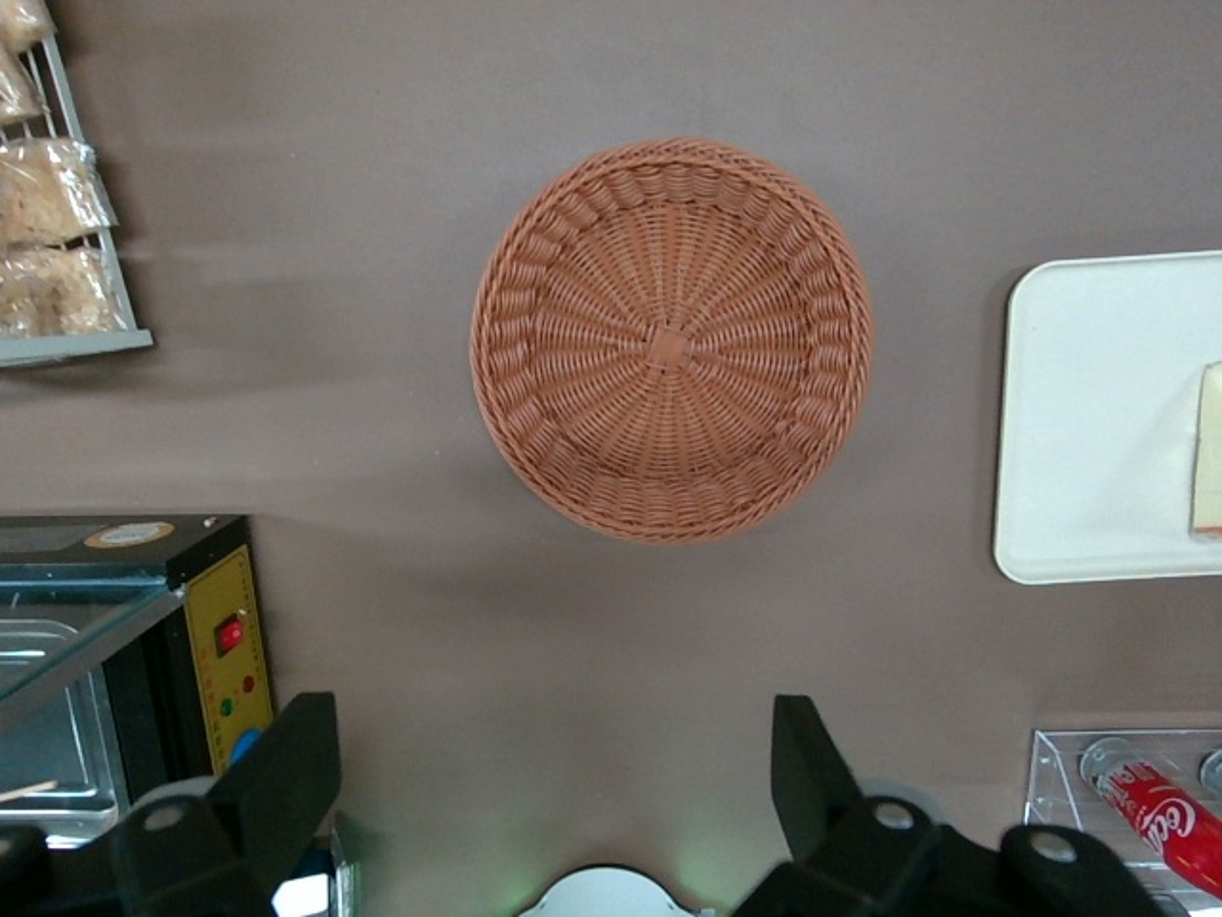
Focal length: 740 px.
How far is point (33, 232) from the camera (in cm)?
54.0
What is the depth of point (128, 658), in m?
0.532
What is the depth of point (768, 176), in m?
0.505
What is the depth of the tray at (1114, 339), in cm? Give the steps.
Actual span ~ 26.6 cm
Edges: (1108, 258), (1108, 579)
Span in pixels = 579 - 258 = 321 px
Distance = focal length * actual span / span in pixels = 740 * 26.6 / 321 = 61.3 cm
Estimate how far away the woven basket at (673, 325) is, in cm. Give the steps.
Actual span ~ 29.0 cm
Edges: (671, 140), (671, 541)
Span in pixels = 541 - 140 = 401 px
Distance = focal length * actual span / span in pixels = 740 * 29.0 / 401 = 53.5 cm
